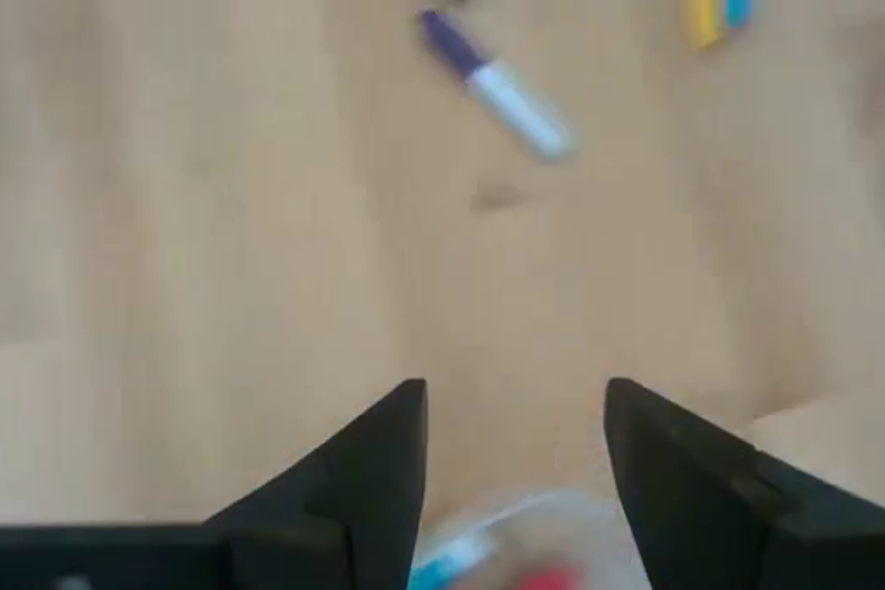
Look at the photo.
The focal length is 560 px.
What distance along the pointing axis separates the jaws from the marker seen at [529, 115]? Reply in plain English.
The forward distance from the fingertips along the gripper's axis to the marker seen at [529, 115] is 16.2 cm.
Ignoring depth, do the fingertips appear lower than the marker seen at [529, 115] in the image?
Yes.
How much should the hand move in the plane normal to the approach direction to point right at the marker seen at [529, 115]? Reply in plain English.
The in-plane displacement from the gripper axis to the marker seen at [529, 115] amounts to 1.2 cm to the right and 4.9 cm up.
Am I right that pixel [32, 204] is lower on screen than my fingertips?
No.
